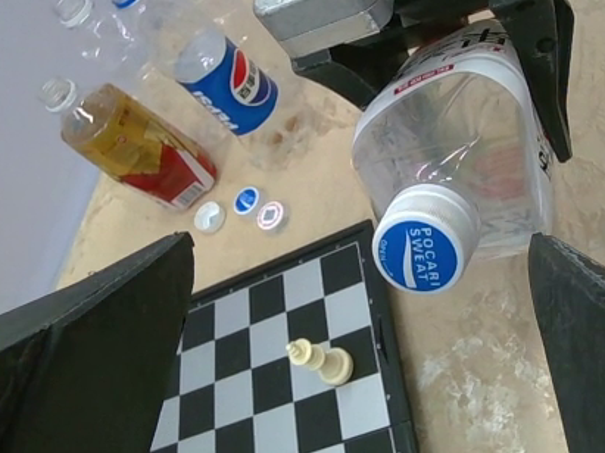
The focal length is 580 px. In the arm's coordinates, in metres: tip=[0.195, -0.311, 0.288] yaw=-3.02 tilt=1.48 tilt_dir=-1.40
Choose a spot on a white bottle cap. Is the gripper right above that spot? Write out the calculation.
White bottle cap: pixel (426, 241)
Where the gripper would land: (418, 300)
Error right in the picture ≈ 0.008 m
Error up in the picture ≈ 0.013 m
Picture right, in the arm's axes = (cos(yaw), sin(yaw)) = (cos(-3.02), sin(-3.02)) = (-0.993, -0.121)
Picture up, in the arm's axes = (-sin(yaw), cos(yaw)) = (0.121, -0.993)
Move = error right × picture right + error up × picture up = 0.008 × (-0.993, -0.121) + 0.013 × (0.121, -0.993) = (-0.006, -0.014) m
New position = tip + move = (0.195, -0.311) + (-0.006, -0.014) = (0.189, -0.325) m
Length of the move = √((-0.006)² + (-0.014)²) = 0.015 m
Lined up (within 0.02 m)? 0.015 < 0.02, so yes
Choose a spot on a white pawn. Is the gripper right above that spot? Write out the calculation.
White pawn: pixel (333, 365)
Where the gripper would land: (418, 300)
Error right in the picture ≈ -0.151 m
Error up in the picture ≈ 0.049 m, after correcting for the viewing angle (in raw pixels, the point is below the landing spot)
Picture right, in the arm's axes = (cos(yaw), sin(yaw)) = (cos(-3.02), sin(-3.02)) = (-0.993, -0.121)
Picture up, in the arm's axes = (-sin(yaw), cos(yaw)) = (0.121, -0.993)
Move = error right × picture right + error up × picture up = -0.151 × (-0.993, -0.121) + 0.049 × (0.121, -0.993) = (0.156, -0.030) m
New position = tip + move = (0.195, -0.311) + (0.156, -0.030) = (0.351, -0.341) m
Length of the move = √(0.156² + (-0.030)²) = 0.159 m
Lined up (within 0.02 m)? 0.159 ≥ 0.02, so no
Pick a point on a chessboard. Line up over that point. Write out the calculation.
Chessboard: pixel (252, 431)
Where the gripper would land: (418, 300)
Error right in the picture ≈ -0.229 m
Error up in the picture ≈ 0.016 m, after correcting for the viewing angle (in raw pixels, the point is below the landing spot)
Picture right, in the arm's axes = (cos(yaw), sin(yaw)) = (cos(-3.02), sin(-3.02)) = (-0.993, -0.121)
Picture up, in the arm's axes = (-sin(yaw), cos(yaw)) = (0.121, -0.993)
Move = error right × picture right + error up × picture up = -0.229 × (-0.993, -0.121) + 0.016 × (0.121, -0.993) = (0.229, 0.012) m
New position = tip + move = (0.195, -0.311) + (0.229, 0.012) = (0.424, -0.299) m
Length of the move = √(0.229² + 0.012²) = 0.229 m
Lined up before moving (within 0.02 m)? 0.229 ≥ 0.02, so no
